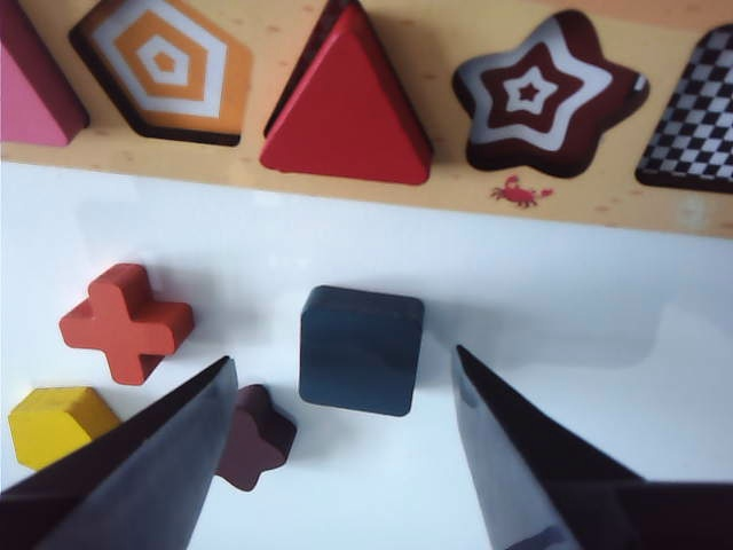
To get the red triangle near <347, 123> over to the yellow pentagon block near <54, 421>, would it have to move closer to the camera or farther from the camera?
farther
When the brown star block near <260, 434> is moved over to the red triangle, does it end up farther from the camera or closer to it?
closer
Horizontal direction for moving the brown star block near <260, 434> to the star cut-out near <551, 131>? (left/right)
right
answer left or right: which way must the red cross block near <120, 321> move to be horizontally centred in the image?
right
